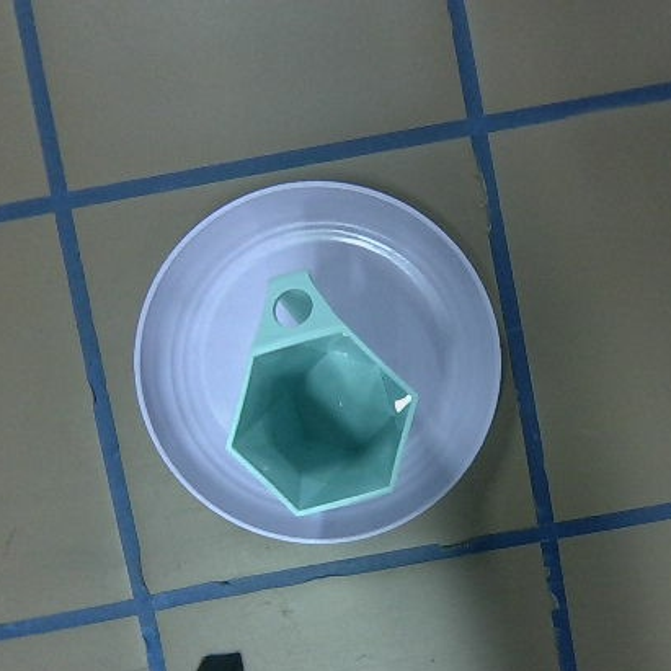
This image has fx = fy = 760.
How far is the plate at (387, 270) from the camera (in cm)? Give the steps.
Actual span ~ 19.7 cm
Opposite edges: (188, 233), (446, 491)
Apparent span = sqrt((446 - 188)**2 + (491 - 233)**2) = 365 px
Distance = focal length * actual span / apparent span = 760 * 19.7 / 365 = 41.0 cm
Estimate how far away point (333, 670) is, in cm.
45.1
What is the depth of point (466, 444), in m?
0.42
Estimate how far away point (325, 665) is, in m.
0.45
